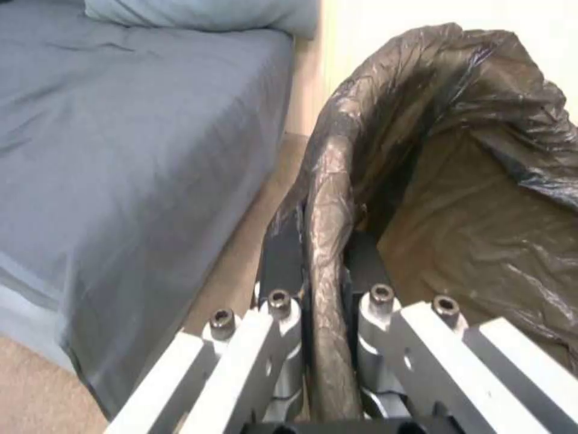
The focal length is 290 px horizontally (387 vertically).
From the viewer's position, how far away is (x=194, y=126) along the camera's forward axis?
46.6cm

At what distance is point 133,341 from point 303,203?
1.099ft

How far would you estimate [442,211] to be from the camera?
0.204m

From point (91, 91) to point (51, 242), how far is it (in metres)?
0.299

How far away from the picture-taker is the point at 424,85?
6.15 inches

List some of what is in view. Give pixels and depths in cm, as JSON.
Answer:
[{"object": "dark brown bag liner", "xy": [481, 199], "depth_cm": 19.7}]

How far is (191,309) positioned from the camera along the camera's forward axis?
0.616 m

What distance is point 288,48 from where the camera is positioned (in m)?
0.776

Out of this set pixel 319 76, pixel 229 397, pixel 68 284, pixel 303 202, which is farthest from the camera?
pixel 319 76

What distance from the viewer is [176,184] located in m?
0.411

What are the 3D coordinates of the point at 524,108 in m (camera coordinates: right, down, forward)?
(0.130, -0.047, 0.161)

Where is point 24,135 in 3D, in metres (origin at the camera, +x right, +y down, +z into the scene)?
(-0.375, -0.093, 0.418)

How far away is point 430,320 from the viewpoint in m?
0.081

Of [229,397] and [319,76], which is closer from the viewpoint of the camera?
[229,397]

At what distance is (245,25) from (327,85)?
29.6cm

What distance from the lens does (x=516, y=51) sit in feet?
0.516

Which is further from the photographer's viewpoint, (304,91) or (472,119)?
(304,91)

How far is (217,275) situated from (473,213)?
1.835 feet
